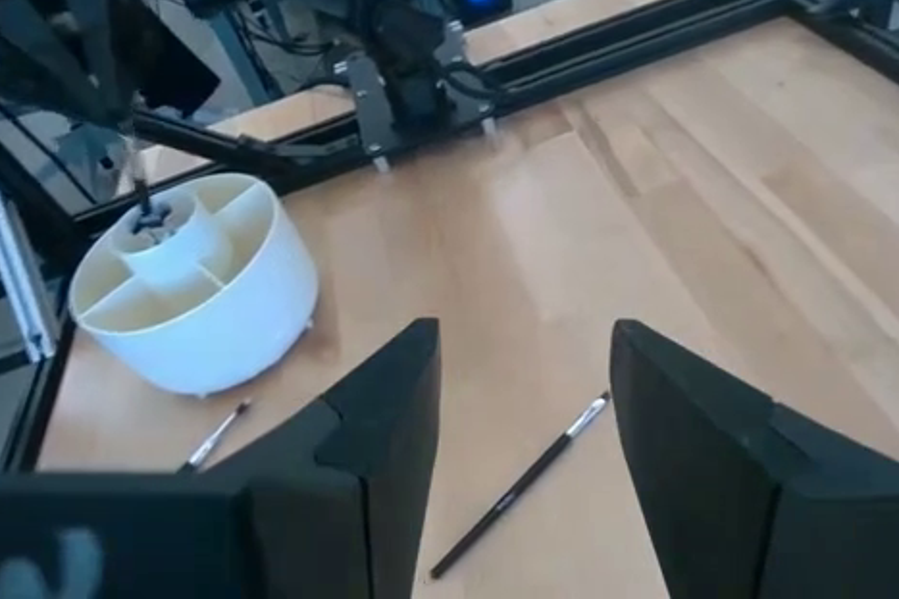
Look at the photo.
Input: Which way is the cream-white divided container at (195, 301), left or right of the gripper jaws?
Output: left
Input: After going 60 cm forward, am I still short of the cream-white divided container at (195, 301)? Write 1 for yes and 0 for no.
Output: 0
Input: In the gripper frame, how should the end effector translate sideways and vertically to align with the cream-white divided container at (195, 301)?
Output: left by 19.2 cm and down by 12.0 cm
